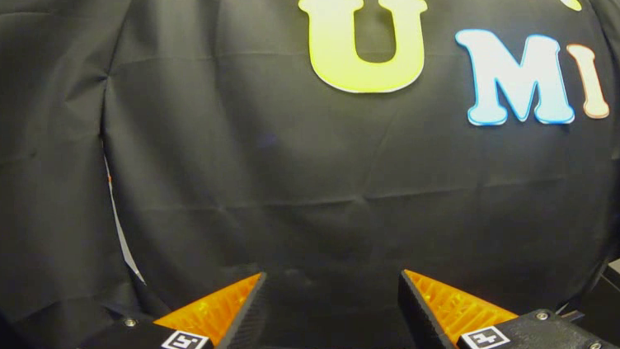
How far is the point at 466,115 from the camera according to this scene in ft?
1.846

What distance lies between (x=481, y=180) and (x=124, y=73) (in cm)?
91.8

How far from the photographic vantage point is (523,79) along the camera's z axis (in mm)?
512

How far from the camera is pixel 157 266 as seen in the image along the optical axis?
0.564 metres

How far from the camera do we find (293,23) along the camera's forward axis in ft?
1.813

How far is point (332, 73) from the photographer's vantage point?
57.2cm

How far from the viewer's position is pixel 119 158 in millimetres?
490

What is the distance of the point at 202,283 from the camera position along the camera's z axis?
1.953ft

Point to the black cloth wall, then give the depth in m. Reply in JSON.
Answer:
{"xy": [266, 187], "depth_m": 0.595}

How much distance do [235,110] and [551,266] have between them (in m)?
1.101

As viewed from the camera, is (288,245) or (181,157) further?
(288,245)

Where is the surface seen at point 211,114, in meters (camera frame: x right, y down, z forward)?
(-0.219, -0.148, 0.553)

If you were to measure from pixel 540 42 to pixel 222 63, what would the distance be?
0.874 meters

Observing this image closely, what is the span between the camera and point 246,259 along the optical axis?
61.2 centimetres

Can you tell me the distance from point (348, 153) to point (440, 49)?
382 millimetres

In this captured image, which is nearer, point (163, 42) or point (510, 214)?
point (163, 42)

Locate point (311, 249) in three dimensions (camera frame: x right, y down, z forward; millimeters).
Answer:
(0, 207, 630)

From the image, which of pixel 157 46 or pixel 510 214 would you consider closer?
pixel 157 46
